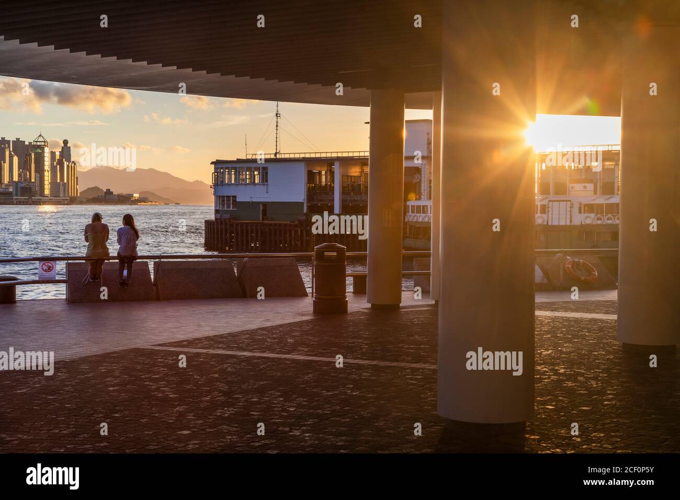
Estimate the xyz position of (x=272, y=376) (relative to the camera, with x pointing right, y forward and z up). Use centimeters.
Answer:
(-78, 830, -145)

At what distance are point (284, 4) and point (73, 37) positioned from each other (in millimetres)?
3871

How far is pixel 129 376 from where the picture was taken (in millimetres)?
8281

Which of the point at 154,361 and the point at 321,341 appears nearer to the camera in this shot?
the point at 154,361

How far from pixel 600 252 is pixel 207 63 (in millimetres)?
13158

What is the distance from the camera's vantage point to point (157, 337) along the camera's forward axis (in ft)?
36.8

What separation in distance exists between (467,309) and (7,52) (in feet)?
34.4

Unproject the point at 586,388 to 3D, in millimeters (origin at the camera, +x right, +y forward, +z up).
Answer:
(2657, 7766, -1490)

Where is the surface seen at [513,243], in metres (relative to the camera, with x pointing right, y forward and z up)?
(1.44, 6.00, 0.05)

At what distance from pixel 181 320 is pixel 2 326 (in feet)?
9.73

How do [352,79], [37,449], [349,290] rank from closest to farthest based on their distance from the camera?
[37,449] → [352,79] → [349,290]

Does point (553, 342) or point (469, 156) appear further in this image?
point (553, 342)

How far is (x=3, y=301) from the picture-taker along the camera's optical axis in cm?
1537

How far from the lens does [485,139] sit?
19.7 feet

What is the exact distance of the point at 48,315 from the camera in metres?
13.5

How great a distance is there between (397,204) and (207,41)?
557 centimetres

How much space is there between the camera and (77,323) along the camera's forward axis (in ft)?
41.4

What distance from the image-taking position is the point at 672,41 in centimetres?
973

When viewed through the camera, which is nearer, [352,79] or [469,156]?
[469,156]

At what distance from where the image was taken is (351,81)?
14.0m

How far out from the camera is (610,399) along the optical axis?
7230 millimetres

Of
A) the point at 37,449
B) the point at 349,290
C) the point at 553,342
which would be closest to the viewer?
the point at 37,449

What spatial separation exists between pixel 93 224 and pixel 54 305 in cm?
192
